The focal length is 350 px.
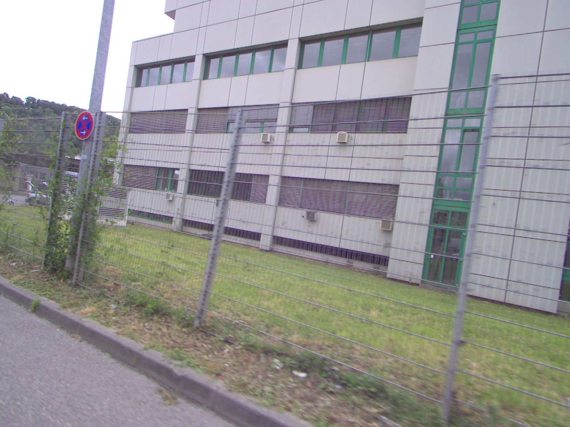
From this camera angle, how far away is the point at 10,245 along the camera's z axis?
6.46m

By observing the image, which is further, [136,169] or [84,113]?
[136,169]

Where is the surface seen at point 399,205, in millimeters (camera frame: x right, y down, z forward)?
(5069, -338, 15568)

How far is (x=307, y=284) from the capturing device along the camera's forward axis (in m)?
7.03

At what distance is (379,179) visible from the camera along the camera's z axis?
16895 mm

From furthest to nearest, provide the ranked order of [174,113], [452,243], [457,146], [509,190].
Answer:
[452,243]
[509,190]
[174,113]
[457,146]

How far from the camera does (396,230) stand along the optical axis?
51.0ft

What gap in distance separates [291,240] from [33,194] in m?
14.4

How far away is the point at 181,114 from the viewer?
4383mm

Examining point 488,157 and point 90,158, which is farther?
point 90,158

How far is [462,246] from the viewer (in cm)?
1427

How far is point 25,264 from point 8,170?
1886mm

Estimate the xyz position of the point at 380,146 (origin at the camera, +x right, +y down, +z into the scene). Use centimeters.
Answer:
(79, -53, 292)

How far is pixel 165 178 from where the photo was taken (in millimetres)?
26346

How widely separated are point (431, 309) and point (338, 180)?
39.4ft

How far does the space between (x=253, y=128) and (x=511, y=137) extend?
2.39m

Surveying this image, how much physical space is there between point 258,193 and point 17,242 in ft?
48.9

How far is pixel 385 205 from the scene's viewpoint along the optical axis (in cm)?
1680

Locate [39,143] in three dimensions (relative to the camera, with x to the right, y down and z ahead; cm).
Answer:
(-412, -114, 596)

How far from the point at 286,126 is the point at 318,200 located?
15.2 meters

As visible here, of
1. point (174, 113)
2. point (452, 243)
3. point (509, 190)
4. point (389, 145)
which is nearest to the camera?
point (389, 145)

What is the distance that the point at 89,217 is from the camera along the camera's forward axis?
506 cm

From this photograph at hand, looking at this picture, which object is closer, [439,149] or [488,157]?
[488,157]
